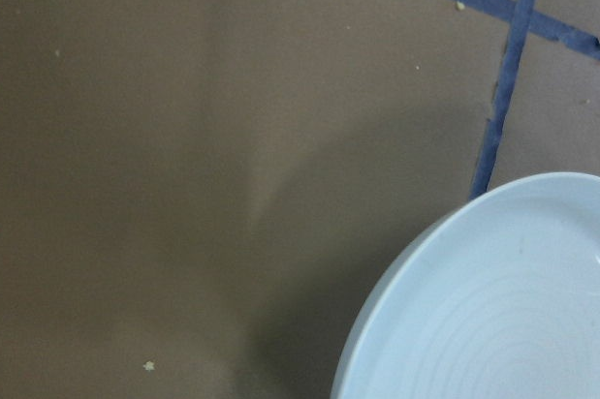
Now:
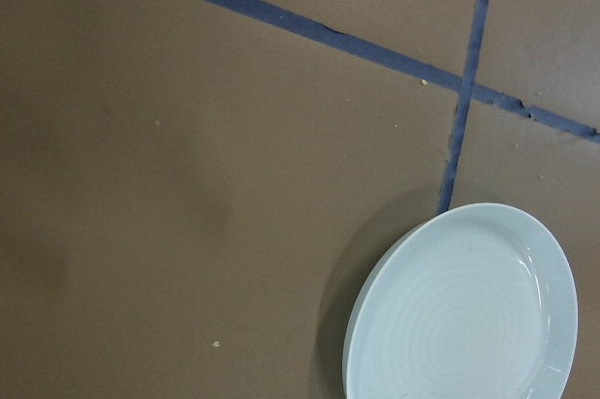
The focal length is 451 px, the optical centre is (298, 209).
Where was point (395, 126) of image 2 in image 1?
[417, 68]
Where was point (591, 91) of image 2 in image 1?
out of view
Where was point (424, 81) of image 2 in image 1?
[460, 5]
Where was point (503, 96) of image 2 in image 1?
[573, 31]
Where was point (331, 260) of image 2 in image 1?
[319, 252]
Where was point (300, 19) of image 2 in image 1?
out of view
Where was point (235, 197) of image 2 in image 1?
[178, 162]
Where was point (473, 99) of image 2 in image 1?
[530, 33]
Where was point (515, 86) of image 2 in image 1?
[590, 18]
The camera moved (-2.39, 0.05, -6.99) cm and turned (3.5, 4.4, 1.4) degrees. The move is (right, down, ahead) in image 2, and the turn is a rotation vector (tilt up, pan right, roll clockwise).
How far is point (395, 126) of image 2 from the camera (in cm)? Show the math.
Same point in image 1: (417, 68)
Lens distortion: small
With the camera's turn undone = (417, 68) rotated by (-3.5, -4.4, -1.4) degrees = (376, 97)
Shift in y = 97 - 126 = -29 px
Pixels from centre = 97 - 209 = -112 px
Depth = (focal length * move down - pixels from centre * move ahead) / shift = (451 * 0.05 - (-112) * (-6.99)) / (-29) = (22.55 - 782.88) / (-29) = -760.33 / (-29) = 26.2 cm
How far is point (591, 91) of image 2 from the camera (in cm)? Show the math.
Same point in image 1: out of view, so can't triangulate
Depth ~ 32.9 cm
